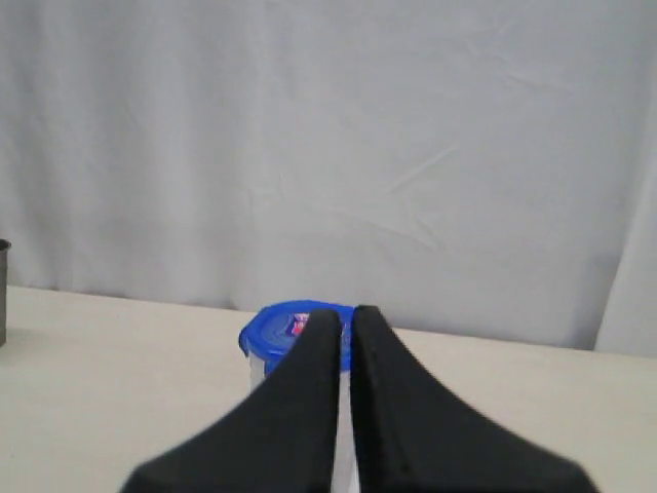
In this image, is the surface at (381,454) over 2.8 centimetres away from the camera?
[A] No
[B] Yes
B
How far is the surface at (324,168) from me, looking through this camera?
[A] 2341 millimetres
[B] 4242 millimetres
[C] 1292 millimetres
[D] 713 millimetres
D
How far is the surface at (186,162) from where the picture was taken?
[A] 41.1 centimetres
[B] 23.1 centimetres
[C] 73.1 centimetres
C
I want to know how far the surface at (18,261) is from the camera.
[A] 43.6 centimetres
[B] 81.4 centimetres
B
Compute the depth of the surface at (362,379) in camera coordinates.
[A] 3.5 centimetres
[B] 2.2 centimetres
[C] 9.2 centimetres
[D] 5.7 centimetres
C
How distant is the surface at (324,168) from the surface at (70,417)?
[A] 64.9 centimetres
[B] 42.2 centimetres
B
